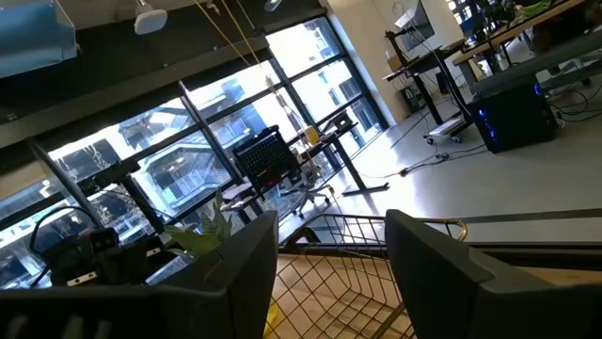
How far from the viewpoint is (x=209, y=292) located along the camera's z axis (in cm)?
5.3

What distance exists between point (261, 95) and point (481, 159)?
3.018 meters

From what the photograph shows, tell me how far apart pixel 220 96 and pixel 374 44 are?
271.3cm

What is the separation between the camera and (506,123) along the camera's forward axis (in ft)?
8.019

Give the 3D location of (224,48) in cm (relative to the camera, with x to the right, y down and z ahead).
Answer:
(-112.8, -164.6, 412.9)

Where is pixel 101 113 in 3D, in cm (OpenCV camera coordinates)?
(-232.0, -63.6, 340.4)

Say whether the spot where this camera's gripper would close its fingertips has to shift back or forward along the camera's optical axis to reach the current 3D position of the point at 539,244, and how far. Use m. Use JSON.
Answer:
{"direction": "forward", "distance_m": 0.243}

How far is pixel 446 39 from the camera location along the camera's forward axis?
124.77 inches

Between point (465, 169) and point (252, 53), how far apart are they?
10.530 feet

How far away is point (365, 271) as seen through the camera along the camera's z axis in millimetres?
480

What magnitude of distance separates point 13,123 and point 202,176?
6.120 ft

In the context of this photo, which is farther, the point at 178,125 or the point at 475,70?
the point at 178,125

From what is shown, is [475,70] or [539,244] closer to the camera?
[539,244]

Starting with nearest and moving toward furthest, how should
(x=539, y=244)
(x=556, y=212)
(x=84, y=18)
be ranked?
(x=539, y=244), (x=556, y=212), (x=84, y=18)

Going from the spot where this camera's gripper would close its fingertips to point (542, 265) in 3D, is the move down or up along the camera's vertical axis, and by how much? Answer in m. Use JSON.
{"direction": "down", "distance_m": 0.086}

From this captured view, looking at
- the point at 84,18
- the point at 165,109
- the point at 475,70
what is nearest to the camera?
the point at 475,70

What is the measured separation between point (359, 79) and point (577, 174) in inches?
157.54

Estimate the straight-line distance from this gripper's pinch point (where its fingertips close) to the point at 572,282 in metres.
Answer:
0.323

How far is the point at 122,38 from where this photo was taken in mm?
3493

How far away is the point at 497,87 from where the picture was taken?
7.977ft

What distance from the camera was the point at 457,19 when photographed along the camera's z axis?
3197 mm

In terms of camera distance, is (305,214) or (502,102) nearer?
(502,102)

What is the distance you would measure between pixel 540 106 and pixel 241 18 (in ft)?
12.318

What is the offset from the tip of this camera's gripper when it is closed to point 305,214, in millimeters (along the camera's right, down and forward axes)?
(-40, 541, 3792)

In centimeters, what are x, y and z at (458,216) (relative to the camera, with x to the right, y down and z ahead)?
(100.9, 30.7, 203.8)

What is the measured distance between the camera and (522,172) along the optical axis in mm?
2083

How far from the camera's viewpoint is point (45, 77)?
3080 millimetres
